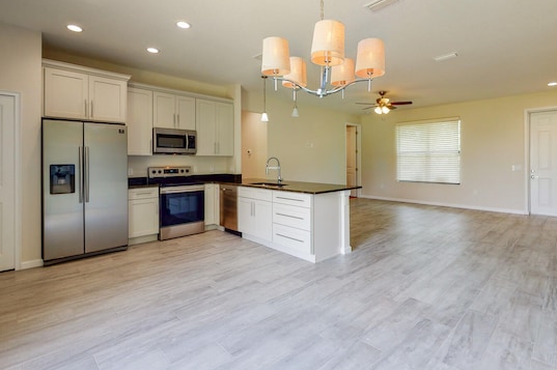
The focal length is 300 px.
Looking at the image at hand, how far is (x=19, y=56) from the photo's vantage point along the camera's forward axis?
3700mm

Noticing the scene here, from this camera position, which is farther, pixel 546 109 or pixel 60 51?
pixel 546 109

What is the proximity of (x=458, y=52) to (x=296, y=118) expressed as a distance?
417cm

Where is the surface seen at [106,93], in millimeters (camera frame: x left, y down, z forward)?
(2383, -1273, 4351)

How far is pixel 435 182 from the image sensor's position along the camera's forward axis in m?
8.01

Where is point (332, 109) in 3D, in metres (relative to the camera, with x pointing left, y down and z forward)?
(-1.59, -2.19, 8.55)

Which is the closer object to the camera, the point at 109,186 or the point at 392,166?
the point at 109,186

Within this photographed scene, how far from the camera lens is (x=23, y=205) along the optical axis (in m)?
3.78

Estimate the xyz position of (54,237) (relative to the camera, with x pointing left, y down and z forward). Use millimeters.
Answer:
(2744, 654, 3887)

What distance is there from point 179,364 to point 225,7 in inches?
124

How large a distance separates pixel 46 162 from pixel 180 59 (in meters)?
2.27

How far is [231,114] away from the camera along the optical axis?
6.02 m

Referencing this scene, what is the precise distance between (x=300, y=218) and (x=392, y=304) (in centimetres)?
159

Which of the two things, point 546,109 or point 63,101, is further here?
point 546,109

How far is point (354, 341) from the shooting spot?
2.05 meters

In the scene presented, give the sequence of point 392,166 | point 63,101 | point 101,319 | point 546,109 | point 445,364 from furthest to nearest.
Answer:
point 392,166
point 546,109
point 63,101
point 101,319
point 445,364

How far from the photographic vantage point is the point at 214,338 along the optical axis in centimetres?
217

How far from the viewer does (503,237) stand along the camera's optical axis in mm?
4627

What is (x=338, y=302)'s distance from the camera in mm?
2649

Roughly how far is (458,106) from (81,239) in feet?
27.7

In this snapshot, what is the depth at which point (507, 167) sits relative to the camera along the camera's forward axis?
6705mm

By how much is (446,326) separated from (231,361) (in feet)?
5.24

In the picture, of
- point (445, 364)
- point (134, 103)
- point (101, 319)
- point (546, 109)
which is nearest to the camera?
point (445, 364)
